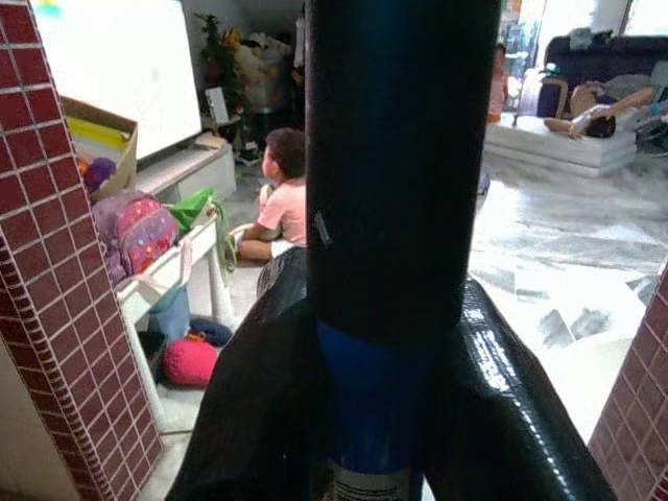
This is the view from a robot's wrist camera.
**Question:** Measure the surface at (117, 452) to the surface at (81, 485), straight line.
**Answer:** roughly 3.1 inches

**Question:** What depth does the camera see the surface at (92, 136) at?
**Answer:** I'd say 42.2 inches.

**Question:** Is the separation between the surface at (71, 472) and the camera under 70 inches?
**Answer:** yep

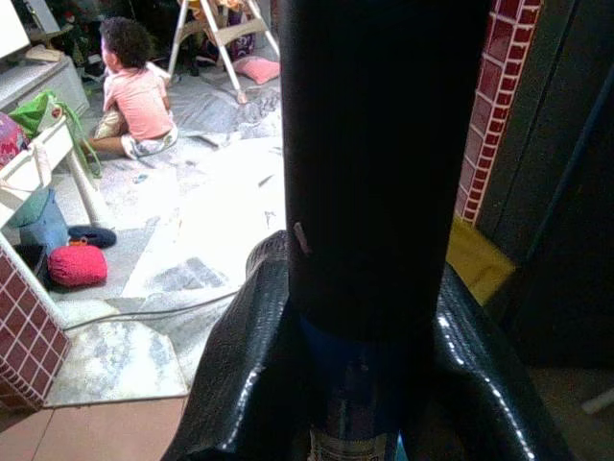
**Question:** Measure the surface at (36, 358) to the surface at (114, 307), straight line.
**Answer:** roughly 8.8 inches

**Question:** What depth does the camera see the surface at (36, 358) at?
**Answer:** I'd say 33.2 inches.

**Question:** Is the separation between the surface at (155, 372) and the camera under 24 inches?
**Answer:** nope

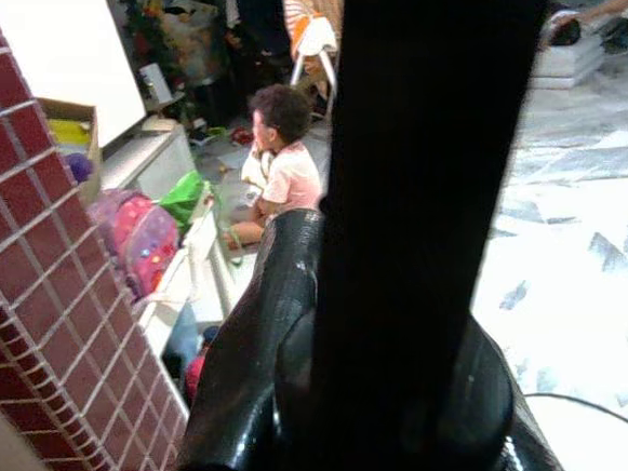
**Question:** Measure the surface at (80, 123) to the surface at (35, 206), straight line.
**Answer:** roughly 21.2 inches

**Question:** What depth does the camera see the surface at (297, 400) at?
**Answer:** I'd say 2.5 inches.

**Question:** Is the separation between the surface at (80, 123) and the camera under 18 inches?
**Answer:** nope

